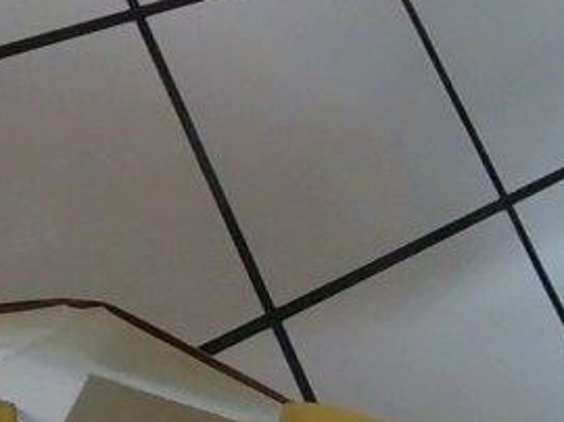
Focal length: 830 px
### Can you see whether the surface at (374,26) or the surface at (126,308) is farther from the camera?
surface at (374,26)

### depth of the surface at (343,400)
Answer in inches. Digits only.
9.9

### Determine the distance from the surface at (126,308) to the surface at (262,132). Answer in inches. Digits only.
2.8

### In this image, is the surface at (441,222) over 27 inches away from the camera? Yes or no?
No.

### does the surface at (341,226) exceed 4.5 inches in distance from the camera
Yes or no?
Yes.

